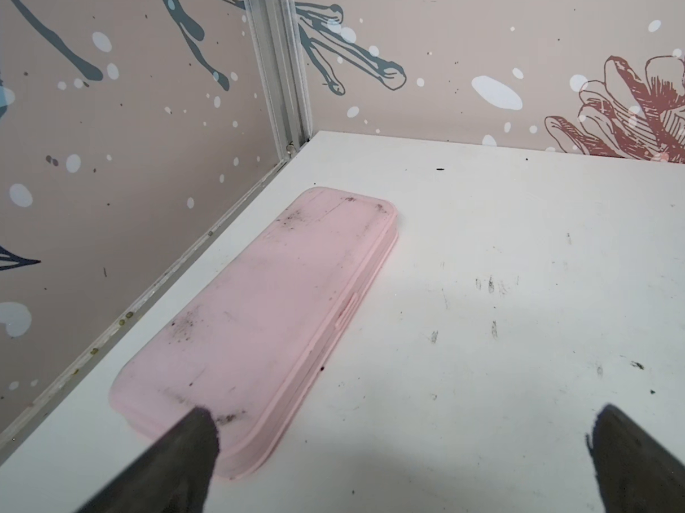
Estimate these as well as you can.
[request] Give the along-axis distance from the fingertip plane to the pink oblong case at pixel (260, 321).
[1] 1.6 in
[2] 4.3 in
[3] 7.2 in
[4] 2.6 in
[reply] 2
[request] how far left-right is the pink oblong case at pixel (260, 321) relative to the hand
[1] 3.2 in left
[2] 3.2 in right
[reply] 1
